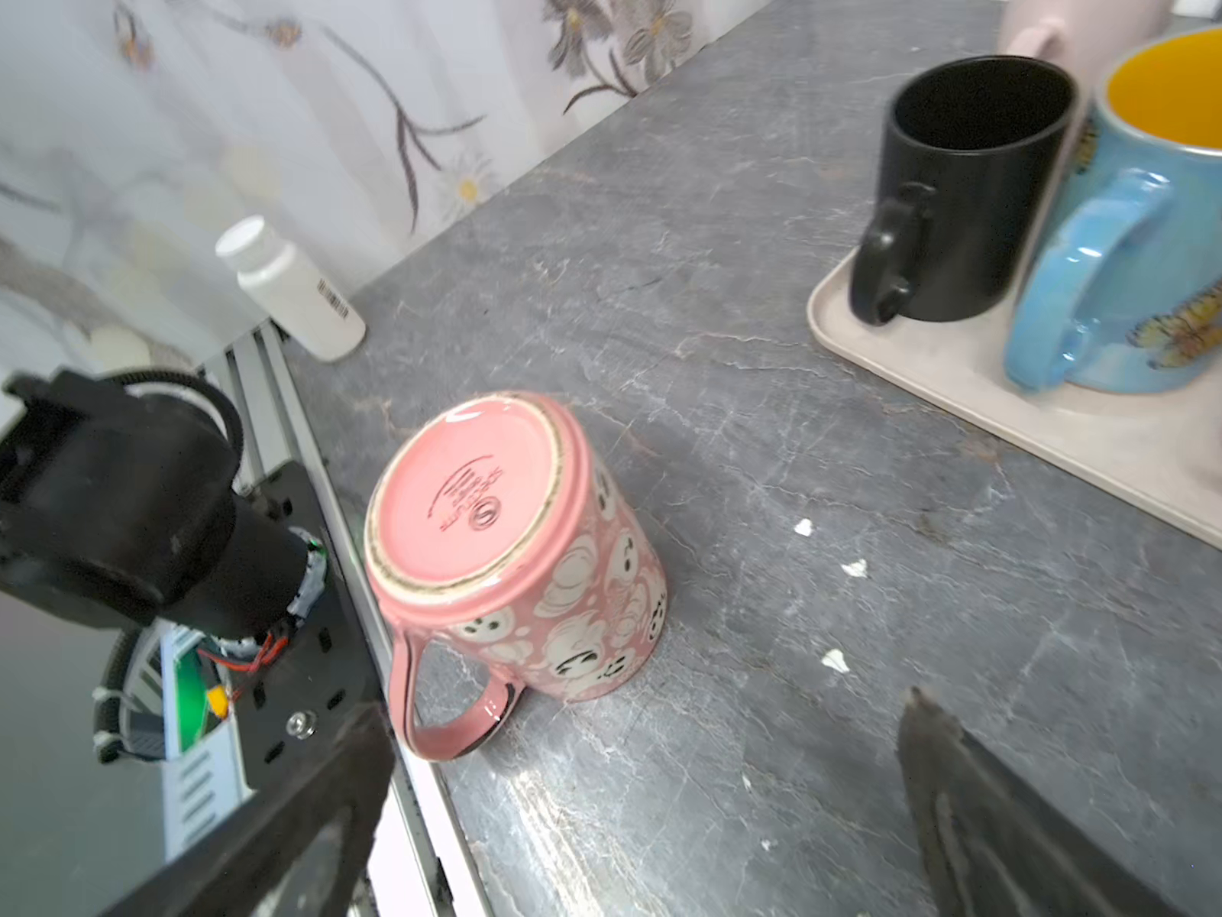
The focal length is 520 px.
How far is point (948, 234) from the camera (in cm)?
25.5
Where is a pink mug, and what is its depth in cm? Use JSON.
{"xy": [518, 548], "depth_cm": 15.8}
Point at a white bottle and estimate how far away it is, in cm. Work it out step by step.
Position in the image: (293, 288)
Opposite edges: (266, 312), (316, 265)
Apparent size = sqrt((316 - 266)^2 + (312 - 265)^2) = 69 px
Real size: about 5.2 cm
Distance from the camera = focal length * real size / apparent size = 520 * 5.2 / 69 = 39.2 cm
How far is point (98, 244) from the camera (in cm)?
43.4
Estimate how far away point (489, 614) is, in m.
0.16
